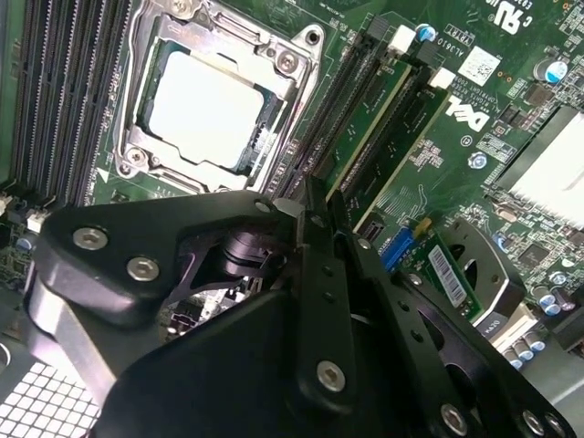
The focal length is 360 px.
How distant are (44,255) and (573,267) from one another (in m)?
0.237

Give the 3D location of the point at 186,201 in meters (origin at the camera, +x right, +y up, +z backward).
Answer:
(-0.028, 0.004, -0.097)

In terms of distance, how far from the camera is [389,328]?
0.085 metres

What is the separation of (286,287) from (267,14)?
0.365 ft

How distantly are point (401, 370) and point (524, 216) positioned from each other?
0.146 m

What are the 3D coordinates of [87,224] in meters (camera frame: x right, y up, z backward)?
(-0.042, -0.001, -0.073)

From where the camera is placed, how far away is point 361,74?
15.2 centimetres

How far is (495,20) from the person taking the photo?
140 mm

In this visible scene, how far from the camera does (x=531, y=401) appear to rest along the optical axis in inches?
3.33

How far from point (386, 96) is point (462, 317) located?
0.282 feet

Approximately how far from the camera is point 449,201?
0.179 m

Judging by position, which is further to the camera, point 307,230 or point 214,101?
point 214,101

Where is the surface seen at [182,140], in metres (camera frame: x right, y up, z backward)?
(-0.049, 0.035, -0.165)

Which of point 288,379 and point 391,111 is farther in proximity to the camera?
point 391,111

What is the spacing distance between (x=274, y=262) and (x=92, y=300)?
0.058m

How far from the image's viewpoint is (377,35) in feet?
0.427

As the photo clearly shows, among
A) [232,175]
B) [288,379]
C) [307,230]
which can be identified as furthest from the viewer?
[232,175]

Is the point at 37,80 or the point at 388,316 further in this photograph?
the point at 37,80

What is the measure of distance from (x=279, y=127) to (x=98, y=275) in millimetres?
114

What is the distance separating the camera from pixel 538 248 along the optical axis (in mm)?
188

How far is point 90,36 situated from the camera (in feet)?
0.490

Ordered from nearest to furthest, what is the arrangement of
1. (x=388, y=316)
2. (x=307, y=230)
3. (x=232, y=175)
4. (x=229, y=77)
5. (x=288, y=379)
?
(x=288, y=379), (x=388, y=316), (x=307, y=230), (x=229, y=77), (x=232, y=175)

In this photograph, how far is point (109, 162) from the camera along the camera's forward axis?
0.179m
